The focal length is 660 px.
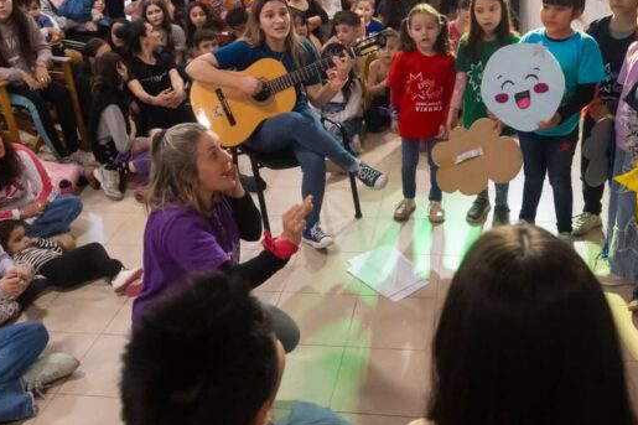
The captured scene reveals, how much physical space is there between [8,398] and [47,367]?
0.22 m

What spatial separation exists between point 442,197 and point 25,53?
3010mm

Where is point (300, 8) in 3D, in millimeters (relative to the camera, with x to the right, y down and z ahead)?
(-136, -1619, 5147)

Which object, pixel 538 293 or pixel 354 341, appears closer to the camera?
pixel 538 293

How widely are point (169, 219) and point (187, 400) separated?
121 cm

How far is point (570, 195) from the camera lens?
3192mm

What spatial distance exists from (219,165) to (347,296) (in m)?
1.30

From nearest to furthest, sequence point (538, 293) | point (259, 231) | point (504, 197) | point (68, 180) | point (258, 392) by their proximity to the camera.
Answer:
point (538, 293)
point (258, 392)
point (259, 231)
point (504, 197)
point (68, 180)

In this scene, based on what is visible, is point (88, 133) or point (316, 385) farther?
point (88, 133)

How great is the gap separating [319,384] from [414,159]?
4.90 feet

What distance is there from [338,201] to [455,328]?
3.27m

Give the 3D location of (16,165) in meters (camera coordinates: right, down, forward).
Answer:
(-1.58, -0.26, 3.63)

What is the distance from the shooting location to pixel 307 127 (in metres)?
3.49

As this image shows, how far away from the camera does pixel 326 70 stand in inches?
143

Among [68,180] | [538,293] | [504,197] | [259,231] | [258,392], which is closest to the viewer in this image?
[538,293]

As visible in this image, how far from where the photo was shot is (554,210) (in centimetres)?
356

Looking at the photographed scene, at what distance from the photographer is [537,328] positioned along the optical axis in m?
0.87

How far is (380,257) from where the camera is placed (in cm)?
353

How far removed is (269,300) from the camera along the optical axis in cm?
331

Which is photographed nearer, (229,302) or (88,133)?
(229,302)

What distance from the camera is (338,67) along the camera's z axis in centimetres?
349

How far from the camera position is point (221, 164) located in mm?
2172

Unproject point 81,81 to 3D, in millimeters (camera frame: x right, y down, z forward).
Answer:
(-1751, -990, 5033)
